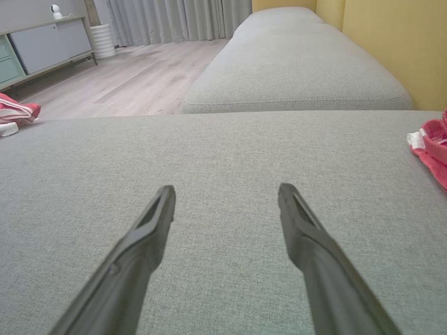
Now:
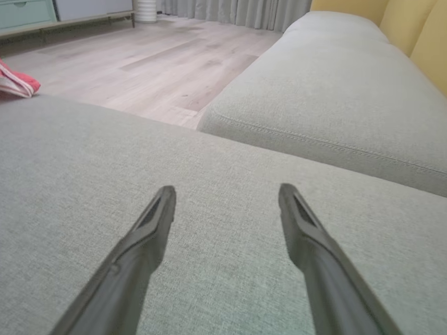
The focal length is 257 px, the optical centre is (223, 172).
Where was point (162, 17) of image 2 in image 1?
[120, 50]
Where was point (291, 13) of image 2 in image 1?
[237, 19]
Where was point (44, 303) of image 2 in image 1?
[115, 191]
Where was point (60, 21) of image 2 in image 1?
[28, 74]
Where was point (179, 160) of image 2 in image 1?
[169, 125]
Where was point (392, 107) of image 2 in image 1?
[318, 66]
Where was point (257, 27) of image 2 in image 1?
[210, 38]
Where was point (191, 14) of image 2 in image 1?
[147, 41]
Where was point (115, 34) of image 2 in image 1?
[81, 75]
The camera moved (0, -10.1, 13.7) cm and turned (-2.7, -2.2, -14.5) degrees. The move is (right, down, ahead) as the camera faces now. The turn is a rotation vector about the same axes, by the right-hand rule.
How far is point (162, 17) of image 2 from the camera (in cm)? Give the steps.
Same point in image 1: (120, 50)
Lens distortion: small
Without the rotation = (120, 50) rotated by (2.7, 2.2, 14.5) degrees = (164, 15)
Shift in x = 164 − 162 = 2 px, too small to triangulate
Depth by eye ≈ 347.1 cm
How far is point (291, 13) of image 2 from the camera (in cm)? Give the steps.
Same point in image 1: (237, 19)
Lens distortion: small
Without the rotation = (237, 19) rotated by (2.7, 2.2, 14.5) degrees = (288, 11)
Shift in x = 288 − 291 = -3 px, too small to triangulate
Depth by eye ≈ 312.5 cm
